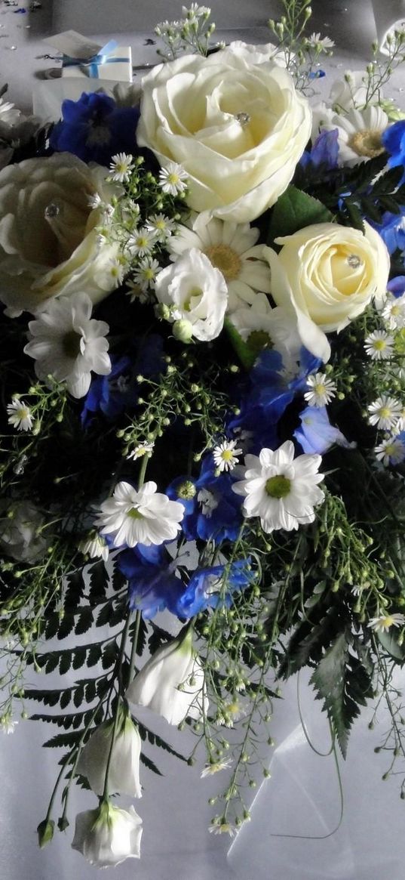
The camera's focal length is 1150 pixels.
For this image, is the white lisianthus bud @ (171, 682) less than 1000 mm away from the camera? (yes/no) yes
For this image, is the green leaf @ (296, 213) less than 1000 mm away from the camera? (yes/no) yes
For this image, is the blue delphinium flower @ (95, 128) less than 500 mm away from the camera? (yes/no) no
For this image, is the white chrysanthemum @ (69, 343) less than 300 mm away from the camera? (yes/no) no
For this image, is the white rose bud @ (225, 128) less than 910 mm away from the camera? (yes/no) yes
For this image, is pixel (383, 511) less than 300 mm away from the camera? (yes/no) no
